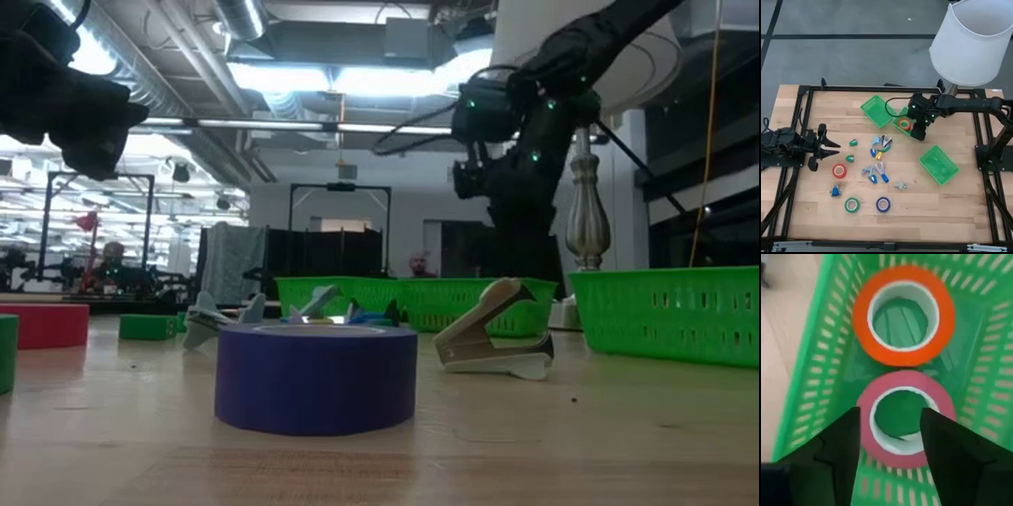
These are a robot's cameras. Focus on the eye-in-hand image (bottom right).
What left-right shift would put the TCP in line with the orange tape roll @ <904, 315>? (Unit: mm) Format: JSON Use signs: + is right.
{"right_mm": 11}
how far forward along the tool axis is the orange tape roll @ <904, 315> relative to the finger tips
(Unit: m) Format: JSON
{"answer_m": 0.067}
